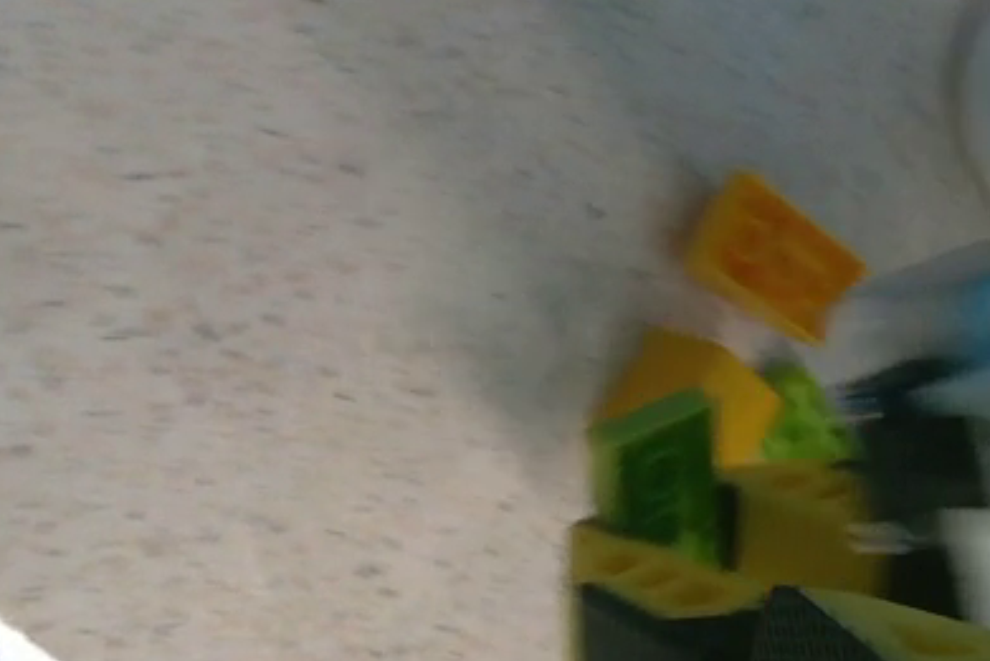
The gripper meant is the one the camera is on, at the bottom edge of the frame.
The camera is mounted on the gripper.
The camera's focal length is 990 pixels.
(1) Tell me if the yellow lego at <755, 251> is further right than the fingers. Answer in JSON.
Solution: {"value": true}
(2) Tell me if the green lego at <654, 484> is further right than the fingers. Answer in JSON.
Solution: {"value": true}
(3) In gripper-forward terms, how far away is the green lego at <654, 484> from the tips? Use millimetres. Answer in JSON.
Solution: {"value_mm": 118}
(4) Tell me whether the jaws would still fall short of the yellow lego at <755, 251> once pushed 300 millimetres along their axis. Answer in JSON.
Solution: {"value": false}
